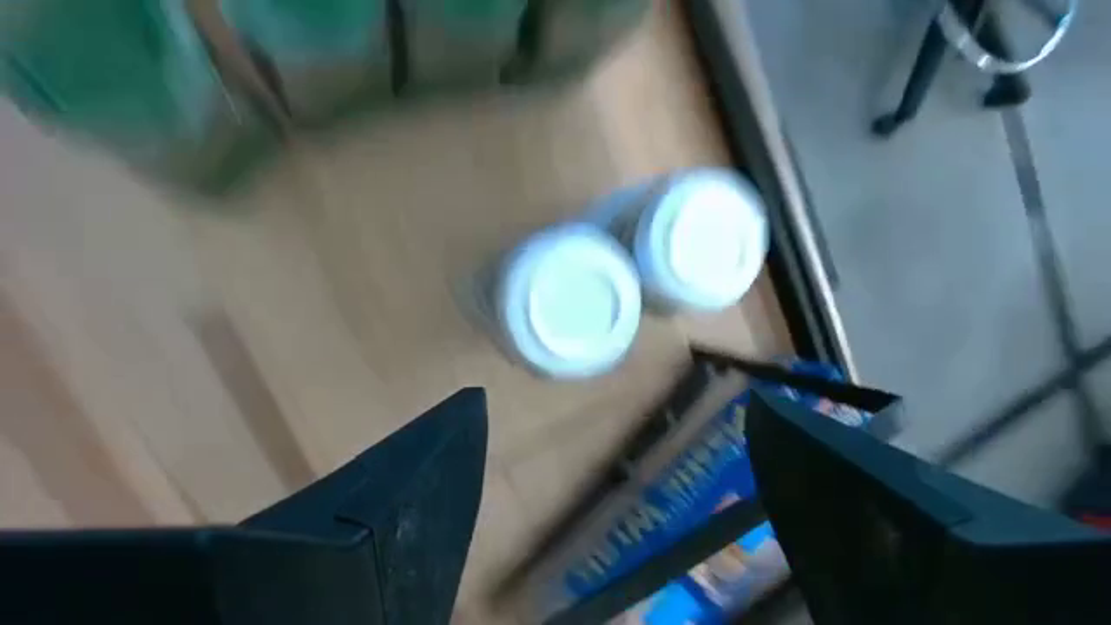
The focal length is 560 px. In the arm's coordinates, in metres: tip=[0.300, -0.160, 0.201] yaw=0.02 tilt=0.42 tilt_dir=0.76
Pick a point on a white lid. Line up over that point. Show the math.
White lid: at (568, 287)
Where the gripper would land: (532, 356)
Gap right in the picture ≈ 0.010 m
Gap up in the picture ≈ 0.021 m
Picture right, in the arm's axes = (cos(yaw), sin(yaw)) = (cos(0.02), sin(0.02)) = (1.000, 0.020)
Picture up, in the arm's axes = (-sin(yaw), cos(yaw)) = (-0.020, 1.000)
Move = gap right × picture right + gap up × picture up = 0.010 × (1.000, 0.020) + 0.021 × (-0.020, 1.000) = (0.010, 0.021) m
Goal = tip + move = (0.300, -0.160) + (0.010, 0.021) = (0.310, -0.139) m
Length of the move = √(0.010² + 0.021²) = 0.023 m
Lined up already (within 0.02 m)? 0.023 ≥ 0.02, so no
